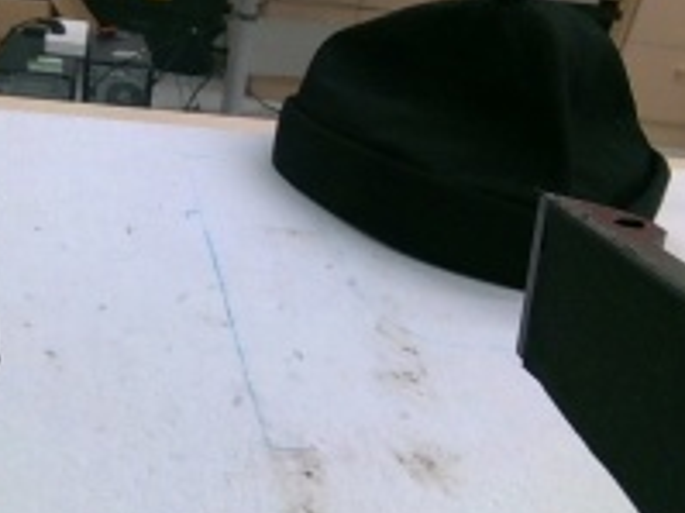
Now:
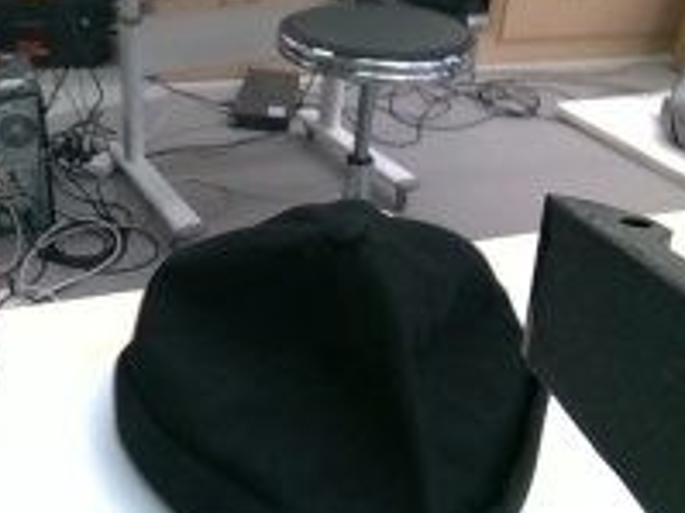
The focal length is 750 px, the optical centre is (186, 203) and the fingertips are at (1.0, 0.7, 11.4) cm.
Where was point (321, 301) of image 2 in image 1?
[483, 48]
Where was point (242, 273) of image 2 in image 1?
[409, 34]
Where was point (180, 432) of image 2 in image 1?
[345, 130]
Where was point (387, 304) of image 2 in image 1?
[548, 43]
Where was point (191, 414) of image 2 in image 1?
[354, 121]
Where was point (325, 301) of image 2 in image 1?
[486, 47]
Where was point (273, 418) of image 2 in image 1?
[429, 128]
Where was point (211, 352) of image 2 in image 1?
[373, 90]
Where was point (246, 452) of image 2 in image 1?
[405, 140]
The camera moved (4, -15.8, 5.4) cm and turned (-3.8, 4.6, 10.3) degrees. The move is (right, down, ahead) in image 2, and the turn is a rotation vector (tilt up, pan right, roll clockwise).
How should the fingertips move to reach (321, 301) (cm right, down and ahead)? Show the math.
In image 1: (483, 48)
Lens distortion: small
Without the rotation = (483, 48) rotated by (3.8, -4.6, -10.3) degrees = (384, -45)
Shift in y = -45 - 301 = -346 px
Pixels from centre = -45 - 203 = -248 px
Depth = (focal length × move down - pixels from centre × move ahead) / shift = (750 × (-15.8) - (-248) × 5.4) / (-346) = (-11850 - (-1339.2)) / (-346) = -10510.8 / (-346) = 30.4 cm
Right of the camera = (x - centre x) × depth / focal length = (321 - 186) × 30.4 / 750 = 5.5 cm
Down from the camera = (y - centre y) × depth / focal length = (301 - 203) × 30.4 / 750 = 4.0 cm
Offset = (right, down, depth) - fingertips = (5.5, 4.0, 30.4) - (1.0, 0.7, 11.4) = (4.5, 3.3, 19.0) cm
If I closed now, would that point be between the fingertips? no
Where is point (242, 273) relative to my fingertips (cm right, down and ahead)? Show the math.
In image 1: (409, 34)
Lens distortion: small
Without the rotation = (409, 34) rotated by (3.8, -4.6, -10.3) degrees = (311, -47)
Shift in y = -47 - 273 = -320 px
Pixels from centre = -47 - 203 = -250 px
Depth = (focal length × move down - pixels from centre × move ahead) / shift = (750 × (-15.8) - (-250) × 5.4) / (-320) = (-11850 - (-1350)) / (-320) = -10500 / (-320) = 32.8 cm
Right of the camera = (x - centre x) × depth / focal length = (242 - 186) × 32.8 / 750 = 2.4 cm
Down from the camera = (y - centre y) × depth / focal length = (273 - 203) × 32.8 / 750 = 3.1 cm
Offset = (right, down, depth) - fingertips = (2.4, 3.1, 32.8) - (1.0, 0.7, 11.4) = (1.4, 2.4, 21.4) cm
If I closed now, would that point be between the fingertips? no
